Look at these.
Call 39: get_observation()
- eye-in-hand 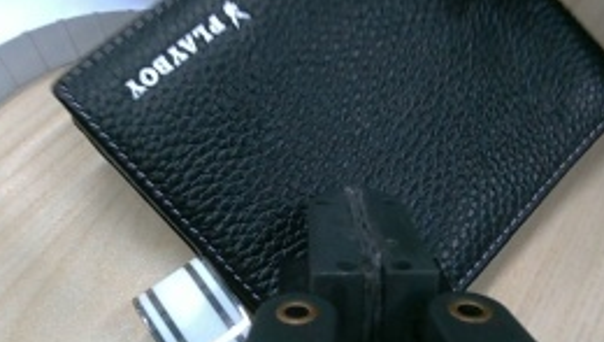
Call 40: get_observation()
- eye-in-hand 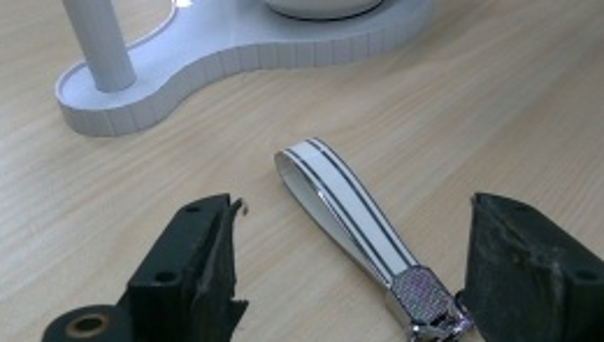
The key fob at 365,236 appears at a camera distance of 0.171 m.
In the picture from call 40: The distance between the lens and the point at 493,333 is 0.092 m.
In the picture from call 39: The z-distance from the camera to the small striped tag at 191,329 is 0.097 m.
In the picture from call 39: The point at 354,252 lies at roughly 0.080 m from the camera.
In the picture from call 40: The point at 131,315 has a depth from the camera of 0.069 m.
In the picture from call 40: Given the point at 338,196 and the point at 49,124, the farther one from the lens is the point at 49,124.
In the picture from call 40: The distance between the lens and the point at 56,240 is 0.196 m.
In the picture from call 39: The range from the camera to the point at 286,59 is 0.123 m.
